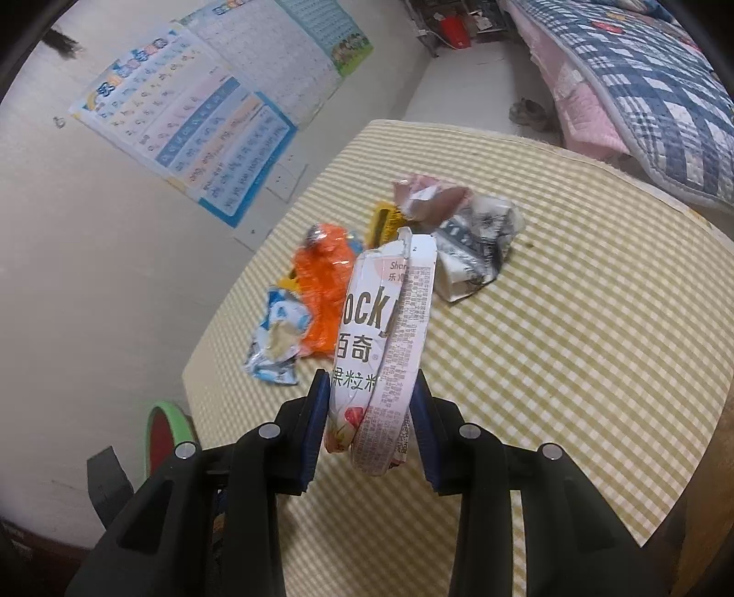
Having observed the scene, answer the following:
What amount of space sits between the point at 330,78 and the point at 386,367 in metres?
1.15

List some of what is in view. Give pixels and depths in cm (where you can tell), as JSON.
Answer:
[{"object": "orange wrapper", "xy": [325, 284], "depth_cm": 23.3}, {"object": "plaid quilt", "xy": [642, 92]}, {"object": "yellow wrapper", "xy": [383, 222], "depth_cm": 23.2}]

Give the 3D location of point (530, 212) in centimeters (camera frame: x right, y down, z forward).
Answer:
(13.9, -8.4, 20.2)

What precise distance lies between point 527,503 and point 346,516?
182 mm

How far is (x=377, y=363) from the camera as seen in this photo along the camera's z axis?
0.334ft

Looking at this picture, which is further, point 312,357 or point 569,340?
point 312,357

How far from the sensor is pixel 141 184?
43.2 cm

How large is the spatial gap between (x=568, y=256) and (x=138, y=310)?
0.73 m

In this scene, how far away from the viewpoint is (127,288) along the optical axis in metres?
0.45

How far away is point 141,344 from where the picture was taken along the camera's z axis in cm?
48.9

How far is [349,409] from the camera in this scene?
0.10 m

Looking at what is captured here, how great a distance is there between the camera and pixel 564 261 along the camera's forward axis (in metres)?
0.17

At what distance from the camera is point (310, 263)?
22.9 centimetres

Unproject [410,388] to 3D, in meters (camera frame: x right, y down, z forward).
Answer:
(0.015, 0.027, 0.097)

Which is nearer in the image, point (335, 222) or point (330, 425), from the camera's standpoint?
point (330, 425)

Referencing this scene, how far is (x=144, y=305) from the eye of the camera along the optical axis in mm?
489

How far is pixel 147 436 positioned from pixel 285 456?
1.855 ft

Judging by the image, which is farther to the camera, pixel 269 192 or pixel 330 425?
pixel 269 192
